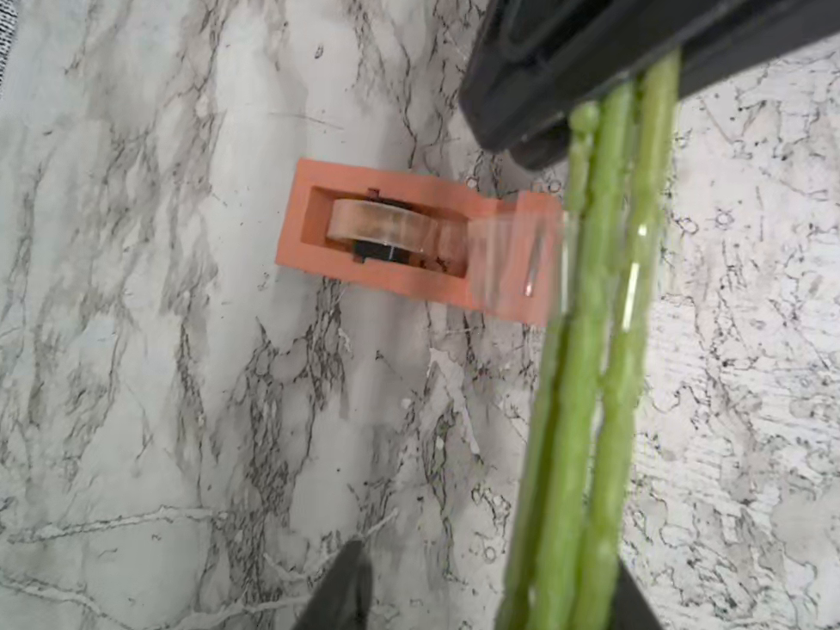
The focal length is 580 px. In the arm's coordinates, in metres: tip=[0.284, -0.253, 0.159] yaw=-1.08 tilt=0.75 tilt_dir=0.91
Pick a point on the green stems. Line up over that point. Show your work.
Green stems: pixel (587, 356)
Where the gripper would land: (595, 450)
Error right in the image ≈ 0.025 m
Error up in the image ≈ 0.031 m
Image right, in the arm's axes = (cos(yaw), sin(yaw)) = (cos(-1.08), sin(-1.08)) = (0.471, -0.882)
Image up, in the arm's axes = (-sin(yaw), cos(yaw)) = (0.882, 0.471)
Move = error right × image right + error up × image up = 0.025 × (0.471, -0.882) + 0.031 × (0.882, 0.471) = (0.039, -0.007) m
Target = tip + move = (0.284, -0.253) + (0.039, -0.007) = (0.323, -0.260) m
Distance to move = √(0.039² + (-0.007)²) = 0.040 m
Already lined up (within 0.02 m)? 0.040 ≥ 0.02, so no
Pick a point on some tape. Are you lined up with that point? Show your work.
Tape: pixel (389, 223)
Where the gripper would land: (595, 450)
Error right in the image ≈ -0.061 m
Error up in the image ≈ 0.079 m
Image right, in the arm's axes = (cos(yaw), sin(yaw)) = (cos(-1.08), sin(-1.08)) = (0.471, -0.882)
Image up, in the arm's axes = (-sin(yaw), cos(yaw)) = (0.882, 0.471)
Move = error right × image right + error up × image up = -0.061 × (0.471, -0.882) + 0.079 × (0.882, 0.471) = (0.041, 0.091) m
Target = tip + move = (0.284, -0.253) + (0.041, 0.091) = (0.325, -0.162) m
Distance to move = √(0.041² + 0.091²) = 0.100 m
Lined up (within 0.02 m)? 0.100 ≥ 0.02, so no
